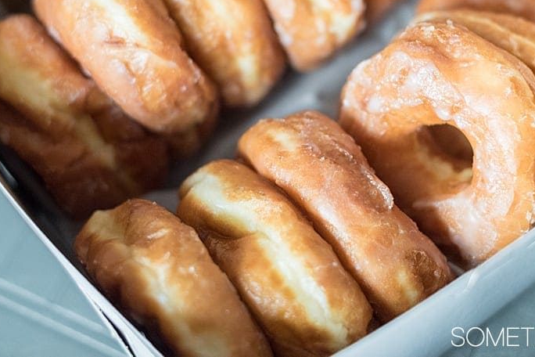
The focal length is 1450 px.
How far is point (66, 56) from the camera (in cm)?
54.6
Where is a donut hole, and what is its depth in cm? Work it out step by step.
Pixel: (450, 148)
Edges: (432, 125), (471, 178)
Span in the image = √((471 − 432)² + (178 − 125)²) = 66 px
True span ≈ 2.5 cm
Distance = focal length × true span ÷ span in the image = 1450 × 2.5 ÷ 66 = 54.9 cm
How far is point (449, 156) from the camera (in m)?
0.543
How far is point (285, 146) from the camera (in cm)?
50.5
